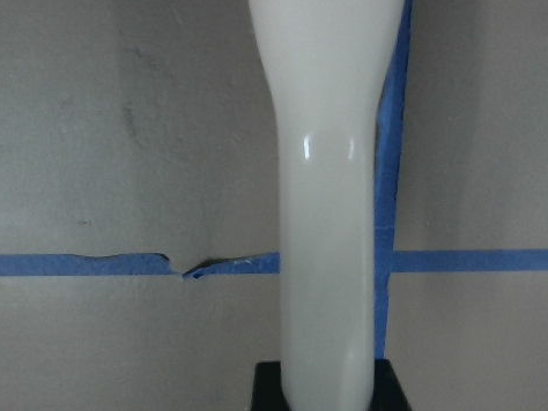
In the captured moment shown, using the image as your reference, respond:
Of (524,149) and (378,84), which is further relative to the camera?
(524,149)

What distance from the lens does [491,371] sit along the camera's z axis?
0.773 feet

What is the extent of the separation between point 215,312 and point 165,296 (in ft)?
0.071

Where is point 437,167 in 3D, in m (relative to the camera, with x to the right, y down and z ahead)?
(0.060, -0.014, 0.196)

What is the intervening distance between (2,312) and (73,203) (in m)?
0.062

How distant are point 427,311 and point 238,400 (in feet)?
0.307

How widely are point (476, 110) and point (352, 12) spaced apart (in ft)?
0.278

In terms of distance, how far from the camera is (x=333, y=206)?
13.1 centimetres

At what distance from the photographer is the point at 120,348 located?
0.232 m

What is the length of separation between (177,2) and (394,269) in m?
0.128

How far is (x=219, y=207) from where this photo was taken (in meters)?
0.204

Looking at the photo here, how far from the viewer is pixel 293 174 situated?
0.132 m

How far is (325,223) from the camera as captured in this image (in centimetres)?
13.2

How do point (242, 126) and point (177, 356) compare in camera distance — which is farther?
point (177, 356)

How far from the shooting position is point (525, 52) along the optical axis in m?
0.179

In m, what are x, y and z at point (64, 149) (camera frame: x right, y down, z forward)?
(-0.076, -0.020, 0.195)

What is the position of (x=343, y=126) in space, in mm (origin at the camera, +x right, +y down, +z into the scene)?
(17, -19, 127)

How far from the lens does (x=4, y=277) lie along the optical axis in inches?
8.57

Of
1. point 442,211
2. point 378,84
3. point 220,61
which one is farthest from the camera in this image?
point 442,211

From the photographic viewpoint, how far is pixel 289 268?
0.446ft

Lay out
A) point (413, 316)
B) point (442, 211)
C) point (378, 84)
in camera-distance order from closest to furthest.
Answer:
point (378, 84)
point (442, 211)
point (413, 316)

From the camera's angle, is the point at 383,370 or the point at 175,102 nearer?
the point at 383,370

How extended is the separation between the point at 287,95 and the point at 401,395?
0.263ft
